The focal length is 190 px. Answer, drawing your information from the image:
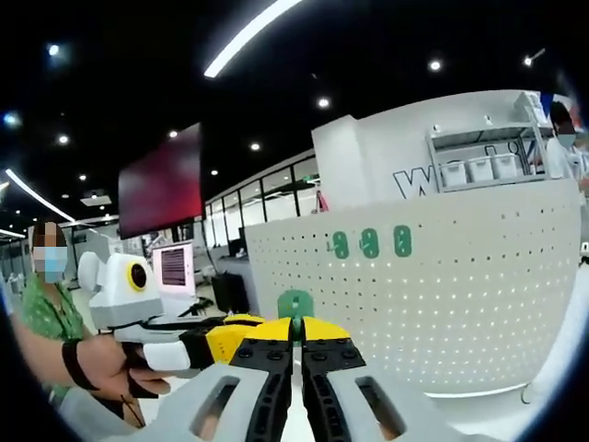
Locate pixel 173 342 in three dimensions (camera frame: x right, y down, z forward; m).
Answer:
(-0.079, 0.072, 0.089)

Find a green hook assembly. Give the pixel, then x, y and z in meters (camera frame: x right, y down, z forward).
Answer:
[295, 304], at (-0.001, 0.053, 0.129)

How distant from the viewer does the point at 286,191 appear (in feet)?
14.105

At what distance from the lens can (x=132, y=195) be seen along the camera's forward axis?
631 millimetres

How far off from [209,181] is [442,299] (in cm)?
588.3

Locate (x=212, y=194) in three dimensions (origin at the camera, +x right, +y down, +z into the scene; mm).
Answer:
(-2762, -1076, 5802)

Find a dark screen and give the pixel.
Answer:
(161, 184)

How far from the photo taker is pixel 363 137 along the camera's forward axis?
2.564 metres

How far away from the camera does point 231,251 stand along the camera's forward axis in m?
2.915

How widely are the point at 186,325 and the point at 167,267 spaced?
77.4 centimetres

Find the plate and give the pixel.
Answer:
[460,304]

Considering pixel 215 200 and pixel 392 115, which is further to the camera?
pixel 215 200

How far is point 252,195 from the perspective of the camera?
5.114 m

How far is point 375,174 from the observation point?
100.16 inches

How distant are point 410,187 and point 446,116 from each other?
47.00 inches

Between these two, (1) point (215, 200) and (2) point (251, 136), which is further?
(1) point (215, 200)

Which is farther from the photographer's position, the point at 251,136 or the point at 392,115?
the point at 251,136

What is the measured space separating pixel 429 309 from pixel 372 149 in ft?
9.071

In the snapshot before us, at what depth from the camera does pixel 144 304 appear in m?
0.129

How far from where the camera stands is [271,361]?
60 millimetres
